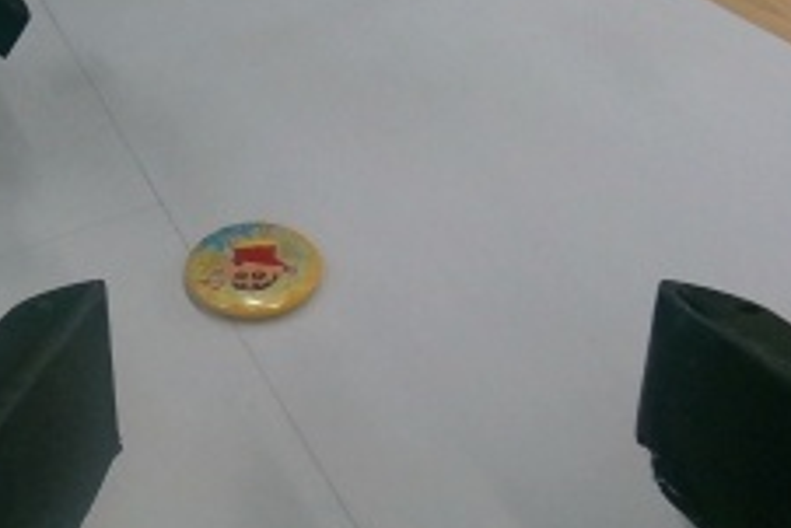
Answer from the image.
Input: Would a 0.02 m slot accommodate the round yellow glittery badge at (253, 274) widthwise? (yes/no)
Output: No.
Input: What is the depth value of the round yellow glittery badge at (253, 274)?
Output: About 24 cm.
